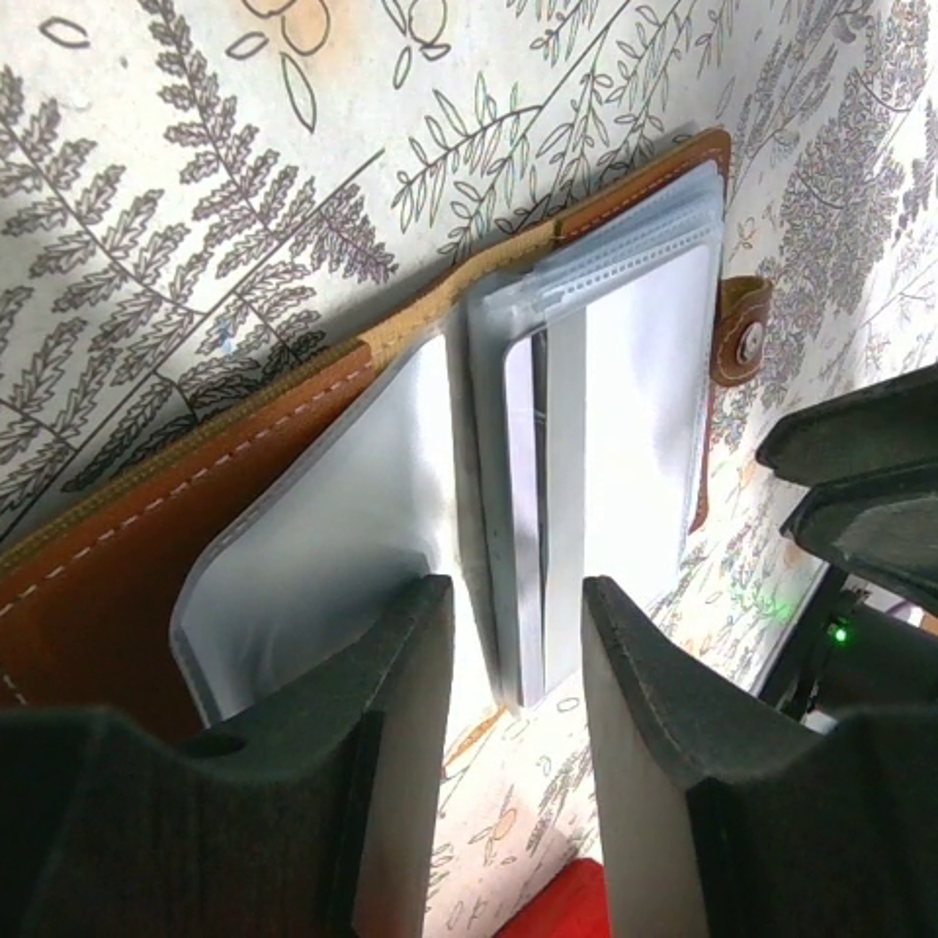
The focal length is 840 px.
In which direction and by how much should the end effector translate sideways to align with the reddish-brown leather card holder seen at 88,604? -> Roughly 4.5 cm left.
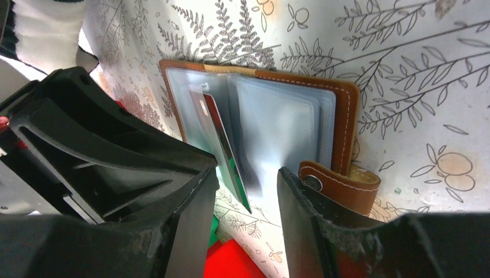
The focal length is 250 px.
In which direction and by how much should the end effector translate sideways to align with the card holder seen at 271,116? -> Roughly 1.5 cm right.
